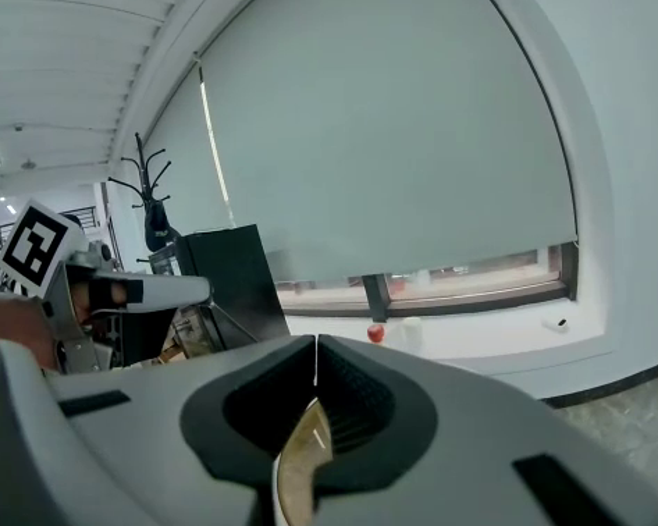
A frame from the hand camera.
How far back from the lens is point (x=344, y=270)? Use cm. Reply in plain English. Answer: Point (x=344, y=270) sits 102.1 cm from the camera.
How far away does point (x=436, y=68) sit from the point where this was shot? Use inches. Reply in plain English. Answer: Point (x=436, y=68) appears at a camera distance of 21.2 in.
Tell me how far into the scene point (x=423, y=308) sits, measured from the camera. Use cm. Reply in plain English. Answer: Point (x=423, y=308) has a depth from the camera of 99.2 cm.
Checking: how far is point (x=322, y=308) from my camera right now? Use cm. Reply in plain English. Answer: From the viewpoint of this photo, point (x=322, y=308) is 134.6 cm away.
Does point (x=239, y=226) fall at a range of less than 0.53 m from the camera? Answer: No.
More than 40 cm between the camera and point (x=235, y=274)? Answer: Yes.
